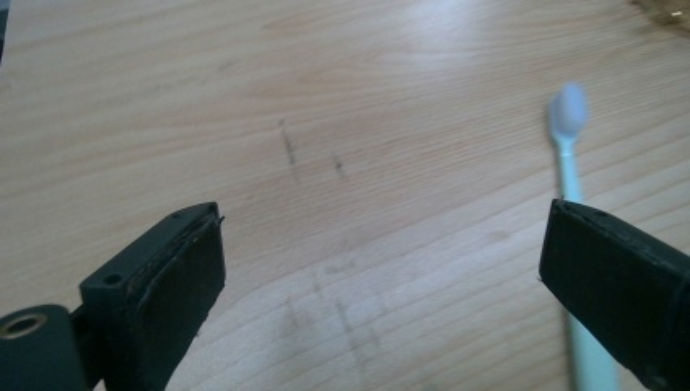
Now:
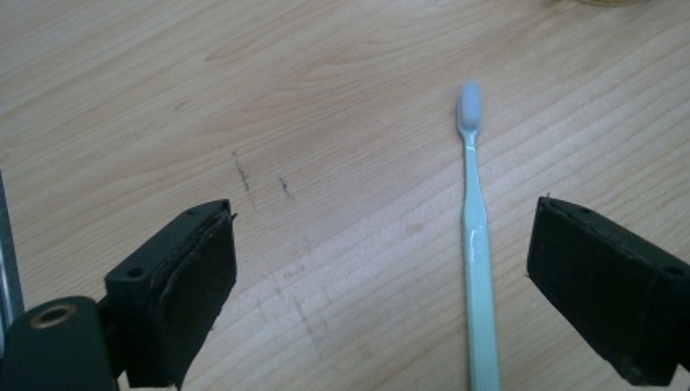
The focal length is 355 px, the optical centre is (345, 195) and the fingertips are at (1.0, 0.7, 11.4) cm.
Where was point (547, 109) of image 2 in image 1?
[651, 130]
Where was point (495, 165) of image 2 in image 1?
[595, 179]
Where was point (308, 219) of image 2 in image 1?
[364, 206]
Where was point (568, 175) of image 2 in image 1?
[686, 202]
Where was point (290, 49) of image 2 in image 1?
[359, 31]
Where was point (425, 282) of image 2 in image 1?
[512, 303]
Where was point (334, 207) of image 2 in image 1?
[398, 198]
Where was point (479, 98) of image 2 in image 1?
[583, 102]
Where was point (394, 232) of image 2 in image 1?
[472, 237]
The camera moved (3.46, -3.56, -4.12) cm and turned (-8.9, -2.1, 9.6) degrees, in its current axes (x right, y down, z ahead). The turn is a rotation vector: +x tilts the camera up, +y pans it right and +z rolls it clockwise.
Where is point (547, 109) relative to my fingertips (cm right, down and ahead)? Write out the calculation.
In image 1: (651, 130)
Lens distortion: small
With the camera's turn undone = (651, 130) rotated by (8.9, 2.1, -9.6) degrees = (671, 11)
Disparity in x = 671 - 547 = 124 px
Pixels from centre = 671 - 345 = 326 px
Depth = (focal length × move right - pixels from centre × move ahead) / disparity = (355 × 3.46 - 326 × (-4.12)) / 124 = (1228.3 - (-1343.12)) / 124 = 2571.42 / 124 = 20.7 cm
Right of the camera = (x - centre x) × depth / focal length = (547 - 345) × 20.7 / 355 = 11.8 cm
Down from the camera = (y - centre y) × depth / focal length = (109 - 195) × 20.7 / 355 = -5.0 cm
Offset = (right, down, depth) - fingertips = (11.8, -5.0, 20.7) - (1.0, 0.7, 11.4) = (10.8, -5.7, 9.3) cm
Between the fingers? no
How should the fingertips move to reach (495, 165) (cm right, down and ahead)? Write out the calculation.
In image 1: (595, 179)
Lens distortion: small
With the camera's turn undone = (595, 179) rotated by (8.9, 2.1, -9.6) degrees = (611, 76)
Disparity in x = 611 - 495 = 116 px
Pixels from centre = 611 - 345 = 266 px
Depth = (focal length × move right - pixels from centre × move ahead) / disparity = (355 × 3.46 - 266 × (-4.12)) / 116 = (1228.3 - (-1095.92)) / 116 = 2324.22 / 116 = 20.0 cm
Right of the camera = (x - centre x) × depth / focal length = (495 - 345) × 20.0 / 355 = 8.5 cm
Down from the camera = (y - centre y) × depth / focal length = (165 - 195) × 20.0 / 355 = -1.7 cm
Offset = (right, down, depth) - fingertips = (8.5, -1.7, 20.0) - (1.0, 0.7, 11.4) = (7.5, -2.4, 8.6) cm
Between the fingers? no
